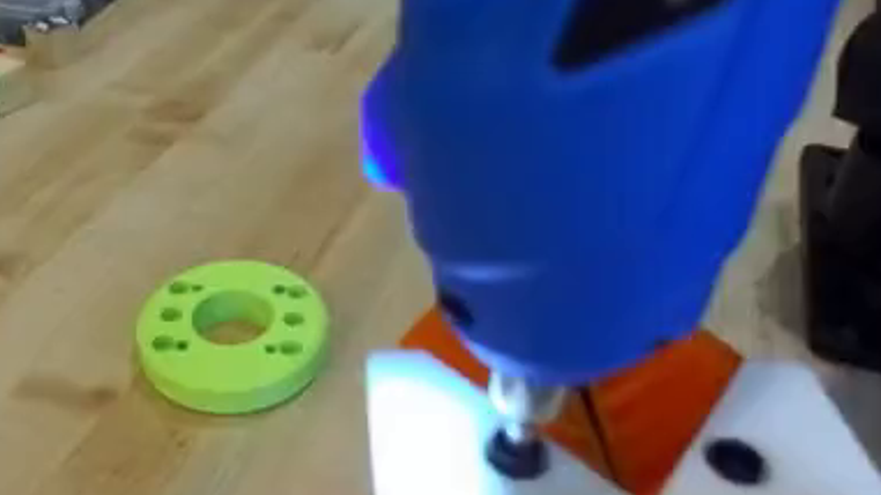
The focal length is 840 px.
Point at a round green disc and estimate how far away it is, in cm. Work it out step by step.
Pixel: (230, 378)
Edge pixels: (137, 337), (327, 337)
Apparent span = 327 - 137 = 190 px
True span ≈ 8.6 cm
Depth = focal length * true span / apparent span = 840 * 8.6 / 190 = 38.0 cm
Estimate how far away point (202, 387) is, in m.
0.358
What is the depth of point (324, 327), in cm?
38.8
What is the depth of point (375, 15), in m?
0.719
